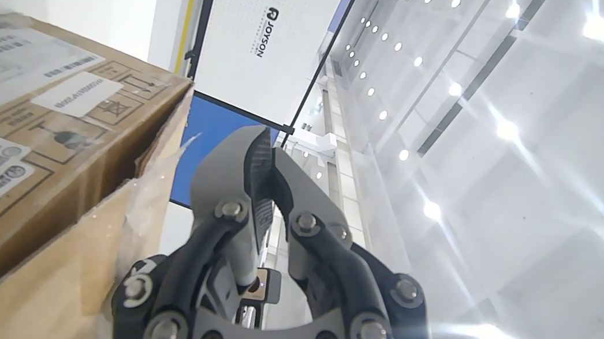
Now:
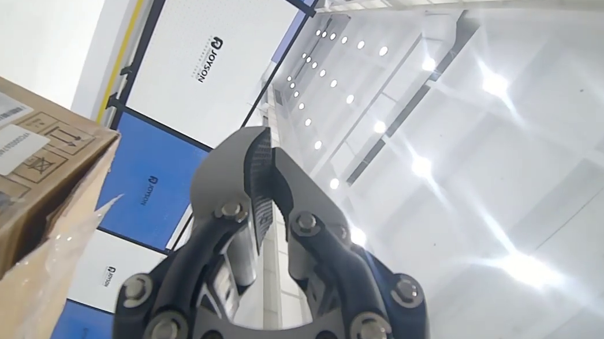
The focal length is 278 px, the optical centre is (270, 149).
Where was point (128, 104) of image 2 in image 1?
[192, 87]
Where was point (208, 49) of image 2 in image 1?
[265, 22]
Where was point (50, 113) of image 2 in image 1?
[122, 62]
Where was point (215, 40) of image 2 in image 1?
[270, 11]
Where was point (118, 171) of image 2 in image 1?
[189, 152]
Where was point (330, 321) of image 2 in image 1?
on the gripper
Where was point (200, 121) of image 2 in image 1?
[261, 98]
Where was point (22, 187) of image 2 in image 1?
[98, 129]
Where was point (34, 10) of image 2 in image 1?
out of view
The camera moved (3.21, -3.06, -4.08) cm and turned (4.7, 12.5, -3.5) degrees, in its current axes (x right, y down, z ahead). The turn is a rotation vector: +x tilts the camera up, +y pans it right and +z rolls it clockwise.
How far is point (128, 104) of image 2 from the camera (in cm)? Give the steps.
Same point in image 1: (192, 87)
Lens distortion: small
With the camera's turn undone = (192, 87) rotated by (-4.7, -12.5, 3.5) degrees = (127, 99)
Shift in y = 99 - 104 = -5 px, too small to triangulate
Estimated depth ≈ 241.2 cm
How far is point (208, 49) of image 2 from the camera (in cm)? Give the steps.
Same point in image 1: (265, 22)
Lens distortion: small
With the camera's turn undone = (265, 22) rotated by (-4.7, -12.5, 3.5) degrees = (211, 44)
Shift in y = 44 - 49 = -5 px, too small to triangulate
Estimated depth ≈ 224.5 cm
